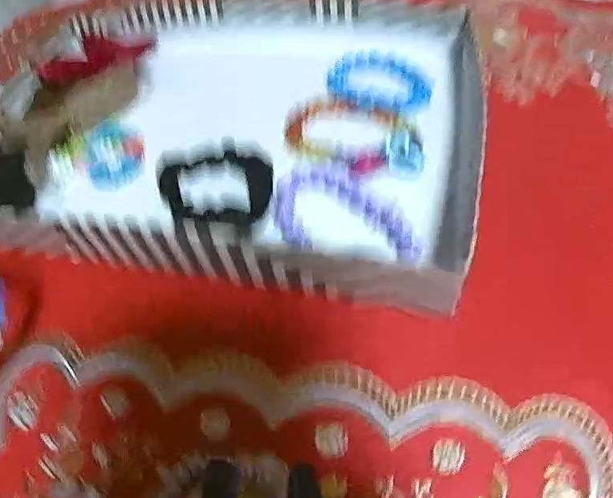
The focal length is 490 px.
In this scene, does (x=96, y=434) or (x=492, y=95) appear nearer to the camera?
(x=96, y=434)

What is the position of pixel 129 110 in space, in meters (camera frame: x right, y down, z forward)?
(-0.115, -0.098, 0.308)

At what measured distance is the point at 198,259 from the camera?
20.3cm

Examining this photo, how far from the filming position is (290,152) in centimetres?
26.0

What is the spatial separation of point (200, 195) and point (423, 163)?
0.379 feet

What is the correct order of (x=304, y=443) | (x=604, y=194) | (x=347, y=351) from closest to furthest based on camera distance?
(x=304, y=443) < (x=347, y=351) < (x=604, y=194)

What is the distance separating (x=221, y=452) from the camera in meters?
0.166

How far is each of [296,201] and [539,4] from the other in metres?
0.355

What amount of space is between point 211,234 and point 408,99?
164 millimetres

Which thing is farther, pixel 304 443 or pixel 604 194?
pixel 604 194

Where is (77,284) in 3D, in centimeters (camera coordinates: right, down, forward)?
(-11.2, 1.4, 22.2)

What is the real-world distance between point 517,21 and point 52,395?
43.3 centimetres

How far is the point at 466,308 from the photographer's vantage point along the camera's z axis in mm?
196

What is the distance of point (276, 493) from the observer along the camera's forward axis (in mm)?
155

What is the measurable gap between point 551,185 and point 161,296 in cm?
20.6

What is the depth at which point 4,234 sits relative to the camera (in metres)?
0.228

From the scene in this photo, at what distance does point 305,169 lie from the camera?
247mm

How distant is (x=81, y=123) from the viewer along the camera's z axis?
11.15 inches

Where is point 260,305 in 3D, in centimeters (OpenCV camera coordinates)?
(-1.9, 2.4, 20.4)

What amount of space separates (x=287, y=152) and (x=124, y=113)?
0.126 m

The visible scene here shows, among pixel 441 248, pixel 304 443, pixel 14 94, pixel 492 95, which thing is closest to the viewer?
pixel 304 443

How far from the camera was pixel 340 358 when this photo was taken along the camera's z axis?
18.7 cm
